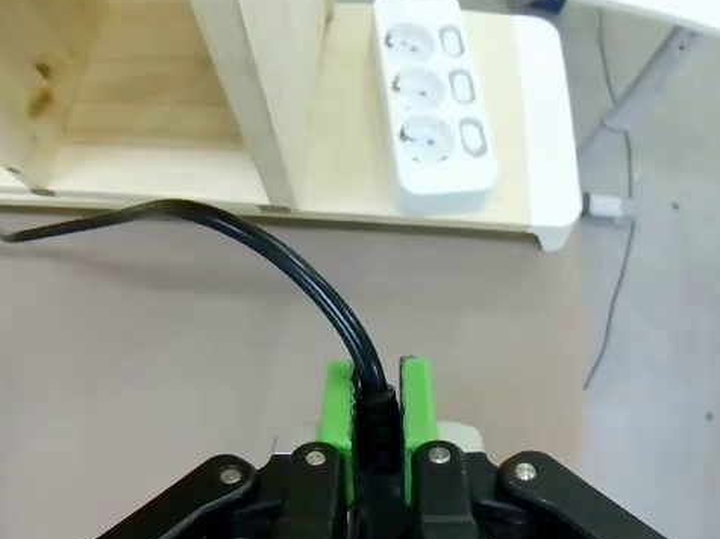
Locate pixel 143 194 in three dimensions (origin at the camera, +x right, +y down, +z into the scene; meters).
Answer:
(-0.156, -0.053, 0.372)

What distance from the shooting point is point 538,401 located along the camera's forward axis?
405mm

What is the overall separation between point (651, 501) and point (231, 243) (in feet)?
4.320

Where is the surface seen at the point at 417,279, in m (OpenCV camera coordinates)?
(0.045, 0.008, 0.429)

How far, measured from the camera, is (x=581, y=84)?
1.511 meters

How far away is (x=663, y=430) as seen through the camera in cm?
125.0

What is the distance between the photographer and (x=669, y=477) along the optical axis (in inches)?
47.99

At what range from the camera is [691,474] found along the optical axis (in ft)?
3.991

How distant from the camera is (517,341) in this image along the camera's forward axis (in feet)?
1.368

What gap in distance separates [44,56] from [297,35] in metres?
0.201

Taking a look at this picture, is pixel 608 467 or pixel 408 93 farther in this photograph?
pixel 608 467

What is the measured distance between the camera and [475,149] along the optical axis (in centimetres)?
36.2

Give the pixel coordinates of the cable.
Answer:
(188, 212)

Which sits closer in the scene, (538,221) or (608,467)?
(538,221)

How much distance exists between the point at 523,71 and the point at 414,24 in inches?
4.07

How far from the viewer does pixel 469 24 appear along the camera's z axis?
17.16 inches

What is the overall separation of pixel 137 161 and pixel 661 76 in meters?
0.814

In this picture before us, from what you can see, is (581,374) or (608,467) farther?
(608,467)
